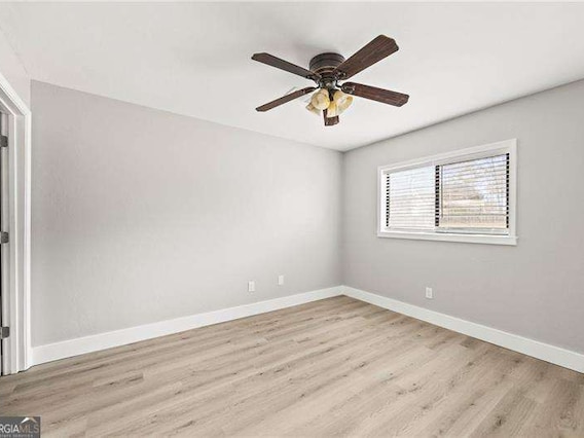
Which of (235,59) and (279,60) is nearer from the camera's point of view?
(279,60)

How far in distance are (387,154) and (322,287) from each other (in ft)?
7.35

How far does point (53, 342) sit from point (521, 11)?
425 cm

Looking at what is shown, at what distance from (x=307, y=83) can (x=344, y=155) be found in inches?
93.0

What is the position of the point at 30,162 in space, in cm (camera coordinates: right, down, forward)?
(-220, -47, 247)

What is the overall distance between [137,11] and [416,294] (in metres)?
3.78

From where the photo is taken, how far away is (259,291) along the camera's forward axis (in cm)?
377

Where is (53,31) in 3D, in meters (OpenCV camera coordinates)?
(-1.52, -1.20, 1.87)

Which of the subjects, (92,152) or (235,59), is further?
(92,152)

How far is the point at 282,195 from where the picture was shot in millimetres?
4000

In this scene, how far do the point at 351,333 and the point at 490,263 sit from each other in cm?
164

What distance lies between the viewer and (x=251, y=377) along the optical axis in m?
2.24

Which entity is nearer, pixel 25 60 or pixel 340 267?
pixel 25 60

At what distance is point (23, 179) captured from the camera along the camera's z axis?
239cm

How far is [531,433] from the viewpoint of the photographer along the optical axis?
158 centimetres

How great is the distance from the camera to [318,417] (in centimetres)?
176

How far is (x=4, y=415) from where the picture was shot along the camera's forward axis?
184 centimetres

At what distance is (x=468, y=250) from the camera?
2.98 meters

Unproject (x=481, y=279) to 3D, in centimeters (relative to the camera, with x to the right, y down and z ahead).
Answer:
(201, 64, 286)

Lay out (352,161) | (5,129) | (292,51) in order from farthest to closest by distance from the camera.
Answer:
(352,161), (5,129), (292,51)

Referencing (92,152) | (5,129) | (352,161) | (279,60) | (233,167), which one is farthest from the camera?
(352,161)

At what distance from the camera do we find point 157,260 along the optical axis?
3068 mm

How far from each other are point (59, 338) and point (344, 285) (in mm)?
3582
